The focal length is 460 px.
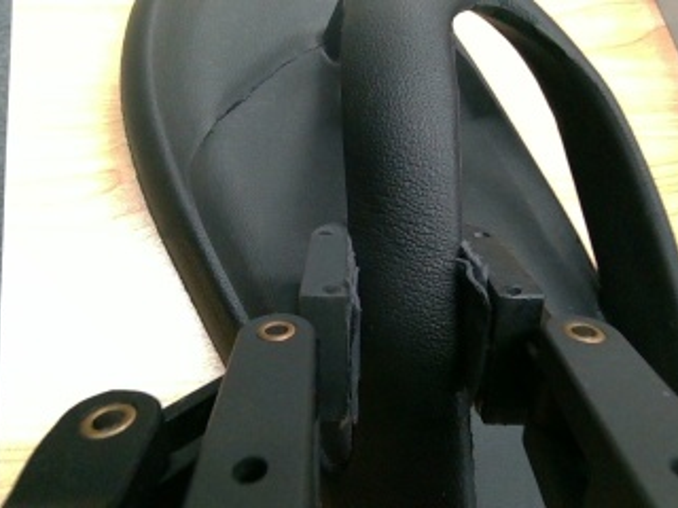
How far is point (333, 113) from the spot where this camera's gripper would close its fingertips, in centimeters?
6.0

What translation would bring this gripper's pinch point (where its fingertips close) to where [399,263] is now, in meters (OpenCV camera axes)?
(-0.002, 0.000, -0.021)

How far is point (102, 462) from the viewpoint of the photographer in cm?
5.2

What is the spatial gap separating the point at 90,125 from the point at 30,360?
0.07 m

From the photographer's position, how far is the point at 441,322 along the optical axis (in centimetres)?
8.8

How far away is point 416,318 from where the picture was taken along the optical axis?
0.09 metres

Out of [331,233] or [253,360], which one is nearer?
[253,360]

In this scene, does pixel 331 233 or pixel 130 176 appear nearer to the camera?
pixel 331 233

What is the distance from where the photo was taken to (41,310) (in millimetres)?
125

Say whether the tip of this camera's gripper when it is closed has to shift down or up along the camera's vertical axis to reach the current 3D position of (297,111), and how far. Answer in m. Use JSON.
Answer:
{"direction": "up", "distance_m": 0.046}

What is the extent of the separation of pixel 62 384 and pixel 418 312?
96 millimetres

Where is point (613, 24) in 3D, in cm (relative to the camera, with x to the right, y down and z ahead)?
(12.7, -10.7, 20.7)

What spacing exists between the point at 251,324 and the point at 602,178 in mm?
144

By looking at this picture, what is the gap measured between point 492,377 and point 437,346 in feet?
0.04

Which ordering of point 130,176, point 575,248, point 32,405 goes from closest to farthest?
point 32,405 → point 130,176 → point 575,248

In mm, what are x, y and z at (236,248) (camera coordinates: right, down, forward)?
(-26, -1, 116)

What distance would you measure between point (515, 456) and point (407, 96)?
9.6 cm

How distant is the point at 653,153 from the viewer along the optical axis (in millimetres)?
189

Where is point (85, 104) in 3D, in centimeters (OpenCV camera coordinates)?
(-7.8, -4.6, 14.3)

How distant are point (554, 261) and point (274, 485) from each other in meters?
0.14

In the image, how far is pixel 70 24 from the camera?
150 millimetres

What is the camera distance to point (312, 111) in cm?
14.4

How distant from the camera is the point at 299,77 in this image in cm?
14.6

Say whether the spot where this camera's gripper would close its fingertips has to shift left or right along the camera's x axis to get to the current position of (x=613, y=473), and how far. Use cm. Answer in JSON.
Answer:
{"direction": "right", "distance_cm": 1.7}

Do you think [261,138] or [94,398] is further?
[261,138]

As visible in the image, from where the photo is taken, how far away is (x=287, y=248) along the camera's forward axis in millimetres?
123

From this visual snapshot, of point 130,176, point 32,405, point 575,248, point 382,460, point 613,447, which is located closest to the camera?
point 613,447
